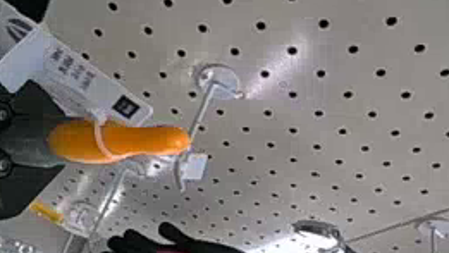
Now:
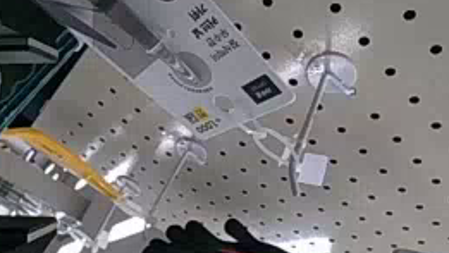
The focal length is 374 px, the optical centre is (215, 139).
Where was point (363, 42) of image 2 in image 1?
[234, 52]
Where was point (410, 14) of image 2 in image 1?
[261, 25]
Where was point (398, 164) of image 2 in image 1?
[303, 152]
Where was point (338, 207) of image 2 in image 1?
[270, 199]
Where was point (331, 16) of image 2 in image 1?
[201, 35]
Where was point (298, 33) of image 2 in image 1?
[181, 52]
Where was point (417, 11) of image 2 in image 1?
[265, 22]
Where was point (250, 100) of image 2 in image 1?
[121, 117]
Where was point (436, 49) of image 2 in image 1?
[292, 50]
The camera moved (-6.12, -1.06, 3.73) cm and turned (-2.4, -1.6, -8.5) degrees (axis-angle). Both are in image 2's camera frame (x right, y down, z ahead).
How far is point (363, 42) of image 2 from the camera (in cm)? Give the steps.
In image 1: (234, 52)
Lens distortion: small
Without the rotation = (234, 52) rotated by (2.4, 1.6, 8.5) degrees = (259, 40)
Shift in x = 259 - 363 = -104 px
Pixels from centre = 259 - 215 = 44 px
Depth = (focal length * move right - pixels from centre * move ahead) / shift = (374 * (-6.12) - 44 * 3.73) / (-104) = (-2288.88 - 164.12) / (-104) = -2453 / (-104) = 23.6 cm
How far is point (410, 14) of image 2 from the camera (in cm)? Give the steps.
In image 1: (261, 25)
Lens distortion: small
Without the rotation = (261, 25) rotated by (2.4, 1.6, 8.5) degrees = (290, 16)
Shift in x = 290 - 410 = -120 px
Pixels from centre = 290 - 215 = 75 px
Depth = (focal length * move right - pixels from centre * move ahead) / shift = (374 * (-6.12) - 75 * 3.73) / (-120) = (-2288.88 - 279.75) / (-120) = -2568.63 / (-120) = 21.4 cm
